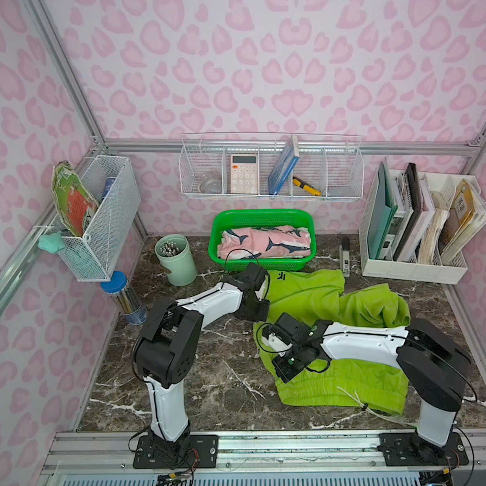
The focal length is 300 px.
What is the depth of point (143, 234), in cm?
124.3
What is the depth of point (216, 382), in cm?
86.3
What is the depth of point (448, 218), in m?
1.011
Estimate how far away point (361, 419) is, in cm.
79.8
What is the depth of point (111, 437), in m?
0.787
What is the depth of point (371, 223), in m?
1.069
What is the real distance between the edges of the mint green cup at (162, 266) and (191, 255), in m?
0.109
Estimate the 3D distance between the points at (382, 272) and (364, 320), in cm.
22.8
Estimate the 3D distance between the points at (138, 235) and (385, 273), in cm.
97.3
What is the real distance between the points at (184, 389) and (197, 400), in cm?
4.9
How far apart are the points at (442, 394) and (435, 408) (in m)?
0.054
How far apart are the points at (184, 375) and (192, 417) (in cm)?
35.2
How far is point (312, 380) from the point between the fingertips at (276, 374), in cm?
10.0
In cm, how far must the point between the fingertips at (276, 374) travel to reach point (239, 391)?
11.2
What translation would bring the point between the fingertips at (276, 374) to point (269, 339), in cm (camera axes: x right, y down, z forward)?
-1.9, -11.0, -3.9
